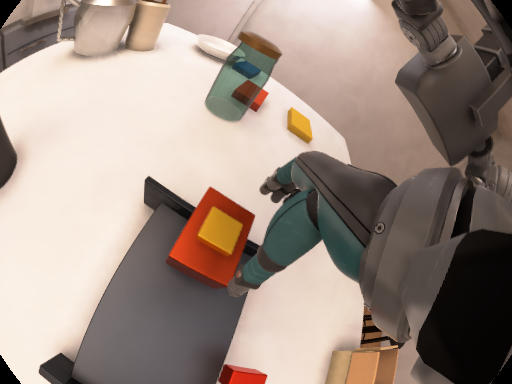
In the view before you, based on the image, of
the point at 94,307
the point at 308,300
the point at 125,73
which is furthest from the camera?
the point at 125,73

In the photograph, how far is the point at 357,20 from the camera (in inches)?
43.51

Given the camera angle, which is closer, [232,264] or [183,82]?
[232,264]

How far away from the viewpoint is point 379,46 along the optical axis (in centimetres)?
122.1

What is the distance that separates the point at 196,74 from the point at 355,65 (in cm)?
194.4

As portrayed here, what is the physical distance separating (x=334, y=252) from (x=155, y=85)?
53.1cm

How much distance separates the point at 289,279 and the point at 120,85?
0.589 m

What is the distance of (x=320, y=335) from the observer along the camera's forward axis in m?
0.273

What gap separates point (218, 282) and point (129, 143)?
283mm

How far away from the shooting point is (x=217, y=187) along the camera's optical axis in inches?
13.06

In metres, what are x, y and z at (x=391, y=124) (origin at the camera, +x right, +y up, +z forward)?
(1.755, 0.874, 1.798)

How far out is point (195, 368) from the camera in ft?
0.427

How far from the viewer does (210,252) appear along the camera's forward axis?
0.582 feet

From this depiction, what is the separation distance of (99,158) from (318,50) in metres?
2.209

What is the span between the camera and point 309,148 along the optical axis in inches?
24.93

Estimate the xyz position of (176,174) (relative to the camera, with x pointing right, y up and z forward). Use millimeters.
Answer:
(-139, 31, 297)

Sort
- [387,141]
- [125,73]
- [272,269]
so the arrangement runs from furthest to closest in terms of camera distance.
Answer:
[387,141], [125,73], [272,269]

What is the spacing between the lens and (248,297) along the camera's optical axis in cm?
25.4

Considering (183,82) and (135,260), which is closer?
(135,260)

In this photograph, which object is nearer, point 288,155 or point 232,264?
point 232,264

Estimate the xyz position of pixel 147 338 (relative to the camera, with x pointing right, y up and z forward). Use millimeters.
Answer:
(-116, -157, 126)

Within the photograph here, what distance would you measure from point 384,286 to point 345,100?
2368 mm

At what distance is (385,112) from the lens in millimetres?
1732
